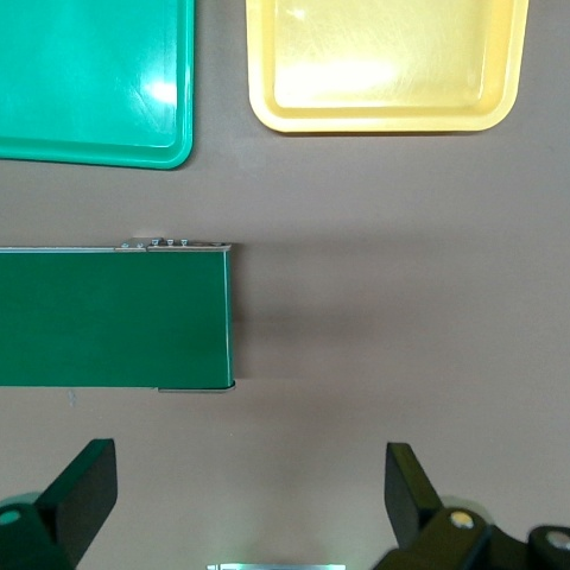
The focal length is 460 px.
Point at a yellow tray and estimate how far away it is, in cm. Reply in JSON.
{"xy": [387, 67], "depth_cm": 46.9}
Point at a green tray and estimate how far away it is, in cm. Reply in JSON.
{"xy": [69, 77], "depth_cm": 47.5}
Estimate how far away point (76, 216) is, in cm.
51.5
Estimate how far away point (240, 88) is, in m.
0.477
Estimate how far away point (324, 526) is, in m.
0.628
